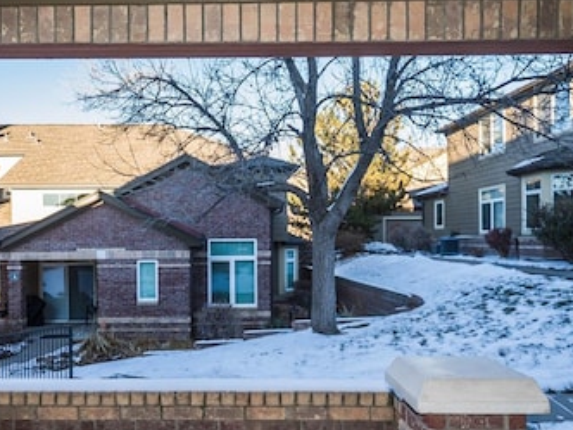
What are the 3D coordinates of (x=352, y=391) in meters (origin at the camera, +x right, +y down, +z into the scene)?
(0.43, 1.16, 4.12)

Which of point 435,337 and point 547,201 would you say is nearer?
point 435,337

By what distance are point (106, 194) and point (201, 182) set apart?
3.02m

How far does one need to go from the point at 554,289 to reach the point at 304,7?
38.7ft

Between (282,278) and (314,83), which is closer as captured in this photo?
(314,83)

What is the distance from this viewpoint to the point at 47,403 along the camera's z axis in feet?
13.1

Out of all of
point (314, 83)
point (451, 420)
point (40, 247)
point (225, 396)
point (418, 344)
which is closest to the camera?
point (451, 420)

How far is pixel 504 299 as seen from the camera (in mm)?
13791

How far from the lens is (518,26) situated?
11.3ft

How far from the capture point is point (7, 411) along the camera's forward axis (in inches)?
156

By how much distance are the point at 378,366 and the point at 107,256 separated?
11486 millimetres

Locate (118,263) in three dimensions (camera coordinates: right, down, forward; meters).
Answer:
(-5.20, 1.49, 18.78)

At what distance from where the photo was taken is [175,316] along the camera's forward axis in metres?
18.6

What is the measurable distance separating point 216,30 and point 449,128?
430 inches

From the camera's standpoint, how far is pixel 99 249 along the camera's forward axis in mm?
18871

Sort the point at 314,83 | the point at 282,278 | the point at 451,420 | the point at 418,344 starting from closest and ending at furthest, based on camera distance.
the point at 451,420 < the point at 418,344 < the point at 314,83 < the point at 282,278

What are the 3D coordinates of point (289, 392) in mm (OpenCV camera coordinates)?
(11, 1175, 4087)

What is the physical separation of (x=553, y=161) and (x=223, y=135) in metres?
11.1

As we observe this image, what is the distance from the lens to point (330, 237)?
14.6m

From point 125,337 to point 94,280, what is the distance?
4859mm

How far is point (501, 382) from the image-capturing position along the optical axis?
10.0ft

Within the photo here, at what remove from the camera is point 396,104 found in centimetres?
1266

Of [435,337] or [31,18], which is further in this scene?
[435,337]
